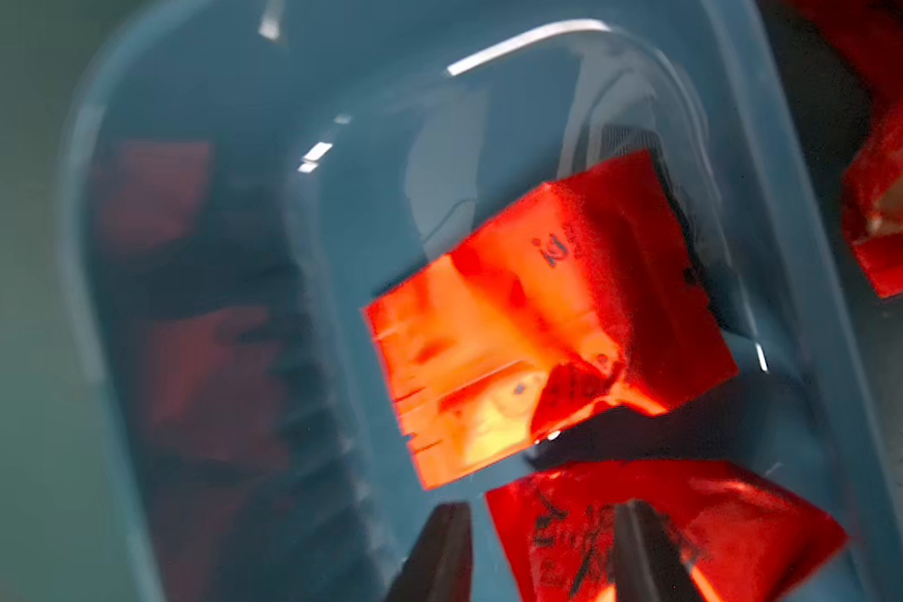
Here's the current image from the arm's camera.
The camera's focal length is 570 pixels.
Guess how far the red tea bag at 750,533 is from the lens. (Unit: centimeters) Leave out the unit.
10.9

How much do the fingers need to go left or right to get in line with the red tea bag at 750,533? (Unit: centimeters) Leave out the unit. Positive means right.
+4.5

